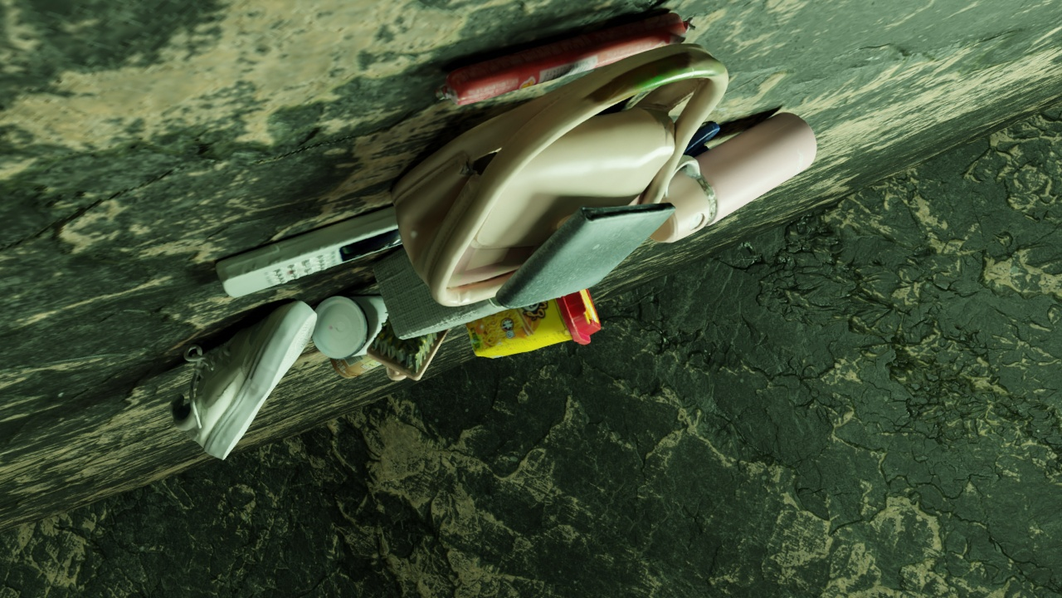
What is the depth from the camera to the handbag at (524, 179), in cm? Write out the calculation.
Edges: (407, 255), (727, 74)
Actual span parallel to the image plane ≈ 23.9 cm
Apparent span = √((727 − 407)² + (255 − 74)²) = 368 px
Focal length ≈ 760 px
Distance from the camera = focal length × actual span ÷ apparent span = 760 × 23.9 ÷ 368 = 49.4 cm
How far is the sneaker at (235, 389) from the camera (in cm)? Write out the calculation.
Edges: (302, 301), (200, 446)
Actual span parallel to the image plane ≈ 18.3 cm
Apparent span = √((302 − 200)² + (446 − 301)²) = 177 px
Distance from the camera = focal length × actual span ÷ apparent span = 760 × 18.3 ÷ 177 = 78.6 cm
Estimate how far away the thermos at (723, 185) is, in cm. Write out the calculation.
Edges: (650, 237), (816, 139)
Actual span parallel to the image plane ≈ 18.7 cm
Apparent span = √((816 − 650)² + (237 − 139)²) = 193 px
Distance from the camera = focal length × actual span ÷ apparent span = 760 × 18.7 ÷ 193 = 73.6 cm
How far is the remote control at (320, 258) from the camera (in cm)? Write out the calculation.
Edges: (221, 281), (396, 225)
Actual span parallel to the image plane ≈ 13.8 cm
Apparent span = √((396 − 221)² + (281 − 225)²) = 184 px
Distance from the camera = focal length × actual span ÷ apparent span = 760 × 13.8 ÷ 184 = 57.0 cm
